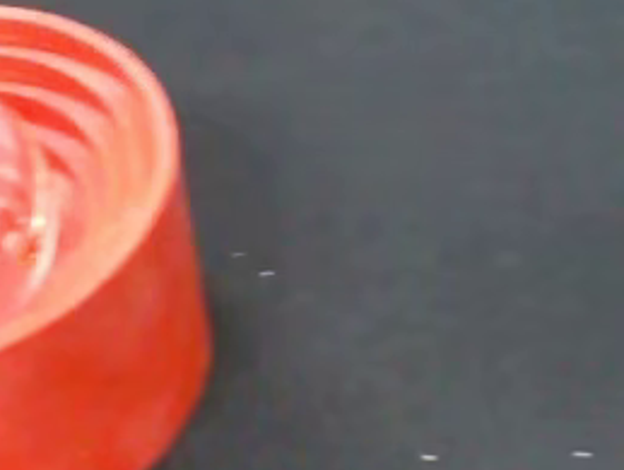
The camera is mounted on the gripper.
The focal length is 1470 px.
Q: Compute the depth of the point at <446, 341> in camera coordinates. [metres] A rough figure will do.
A: 0.28 meters
Q: How far does the camera sit from the point at <218, 454> (metres)? A rough figure will do.
A: 0.26 meters
Q: Work out how far the point at <304, 447> is from the camera's viewpoint. [metres] A rough figure will do.
A: 0.26 meters
Q: distance camera the point at <249, 131>
[metres] A rough figure will do.
A: 0.33 meters
Q: Can you estimate how far the point at <283, 198> is from the point at <446, 341> (metres)? A rough figure will do.
A: 0.05 meters
Q: Could you estimate how far the point at <283, 198> is from the camera (metres)? A rough figure will do.
A: 0.31 meters
Q: Need depth of the point at <295, 157> from the camera. [metres] A rough figure will do.
A: 0.32 meters
Q: How far is the point at <374, 66> from where the picture was taken (metres)? A rough figure will do.
A: 0.34 meters
